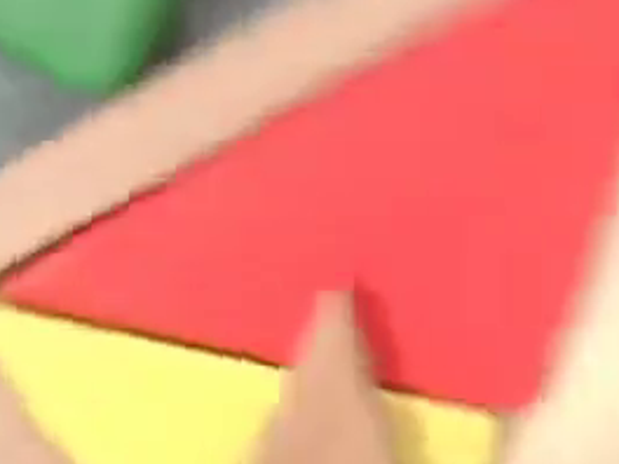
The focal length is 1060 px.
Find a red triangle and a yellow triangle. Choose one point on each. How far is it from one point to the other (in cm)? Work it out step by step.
Red triangle: at (441, 190), depth ≈ 13.0 cm
Yellow triangle: at (160, 420), depth ≈ 13.6 cm
Difference in the image plane ≈ 4.6 cm
Depth difference = 13.6 - 13.0 = 0.6 cm
Distance = √(difference in the image plane² + depth difference²) = √(4.6² + 0.6²) = 4.6 cm
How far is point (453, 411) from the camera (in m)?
0.140
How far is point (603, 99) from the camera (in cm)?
12.9
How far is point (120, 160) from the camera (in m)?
0.125
